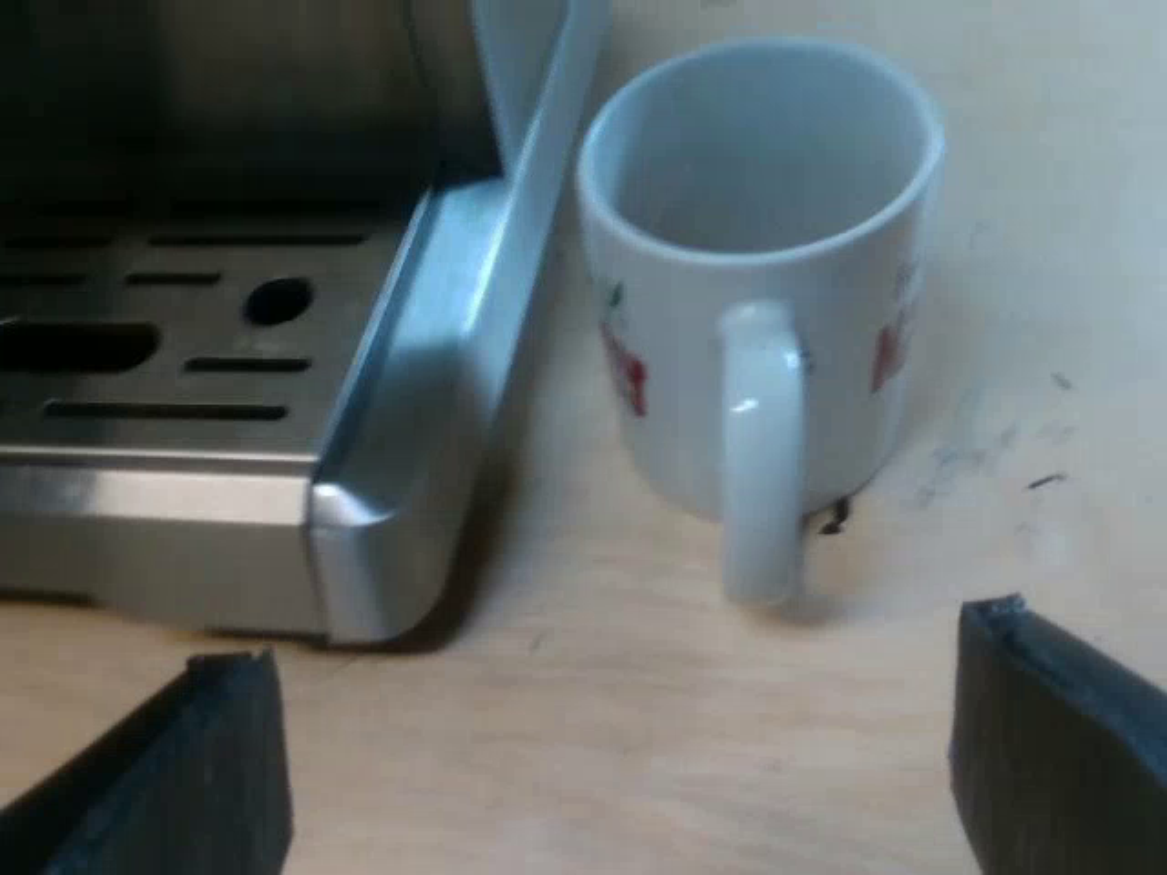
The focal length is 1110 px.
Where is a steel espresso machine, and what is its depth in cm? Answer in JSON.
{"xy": [278, 208], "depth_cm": 32.9}
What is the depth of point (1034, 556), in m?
0.29
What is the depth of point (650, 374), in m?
0.27
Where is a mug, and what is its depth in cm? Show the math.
Location: (755, 177)
Endpoints: (704, 515), (779, 41)
Size in the image = sqrt((779 - 704)**2 + (515 - 41)**2) = 480 px
True size ~ 12.3 cm
Distance from the camera = focal length * true size / size in the image = 1110 * 12.3 / 480 = 28.4 cm
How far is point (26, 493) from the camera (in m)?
0.28
